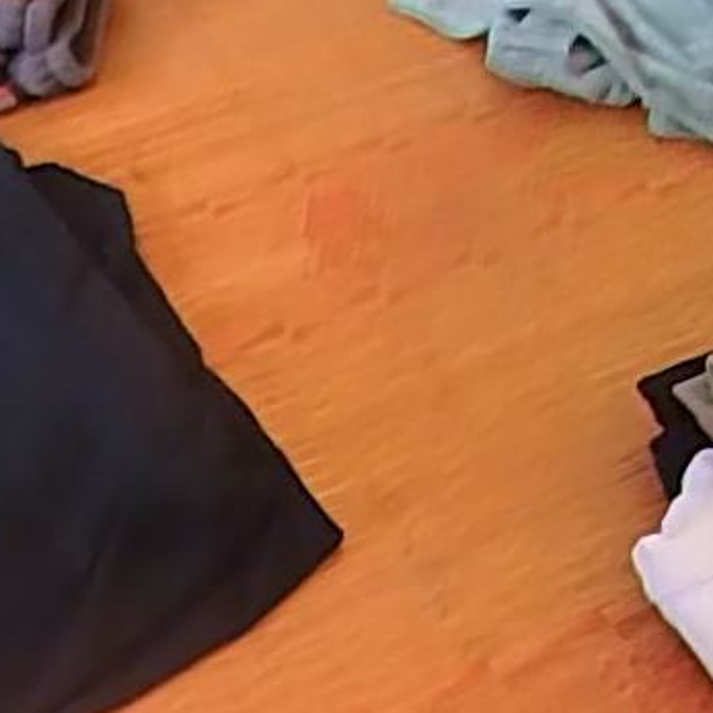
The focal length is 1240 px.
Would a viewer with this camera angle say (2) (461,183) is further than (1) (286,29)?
No

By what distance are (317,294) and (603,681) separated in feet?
0.741

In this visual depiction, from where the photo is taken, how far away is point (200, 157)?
0.646 m

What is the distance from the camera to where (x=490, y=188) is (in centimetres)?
61.0

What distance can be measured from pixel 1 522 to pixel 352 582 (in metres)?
0.137

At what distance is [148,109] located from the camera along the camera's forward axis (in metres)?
0.662

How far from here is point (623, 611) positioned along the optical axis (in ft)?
1.478

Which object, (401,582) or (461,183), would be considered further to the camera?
(461,183)

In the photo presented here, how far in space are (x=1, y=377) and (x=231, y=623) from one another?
0.483 ft

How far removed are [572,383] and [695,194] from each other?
133 millimetres

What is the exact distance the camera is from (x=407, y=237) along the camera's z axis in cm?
59.8

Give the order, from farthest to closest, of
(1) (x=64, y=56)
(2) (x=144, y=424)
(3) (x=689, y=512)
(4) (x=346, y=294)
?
(1) (x=64, y=56) → (4) (x=346, y=294) → (2) (x=144, y=424) → (3) (x=689, y=512)

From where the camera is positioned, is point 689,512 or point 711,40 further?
point 711,40

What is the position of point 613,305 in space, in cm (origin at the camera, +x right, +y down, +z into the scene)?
(11.4, -2.3, 55.1)

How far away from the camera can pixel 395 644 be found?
17.79 inches

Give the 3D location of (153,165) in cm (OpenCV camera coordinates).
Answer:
(-10.3, -9.7, 64.6)

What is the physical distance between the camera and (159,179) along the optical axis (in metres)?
0.640

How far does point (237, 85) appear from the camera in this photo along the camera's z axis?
2.217ft

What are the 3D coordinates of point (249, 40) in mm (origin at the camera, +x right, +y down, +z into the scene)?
(-58, -172, 694)

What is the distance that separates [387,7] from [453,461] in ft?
1.048

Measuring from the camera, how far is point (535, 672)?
43.9 centimetres

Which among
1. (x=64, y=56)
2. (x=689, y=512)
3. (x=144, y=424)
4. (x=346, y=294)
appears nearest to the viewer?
(x=689, y=512)

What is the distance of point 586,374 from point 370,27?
27.5cm
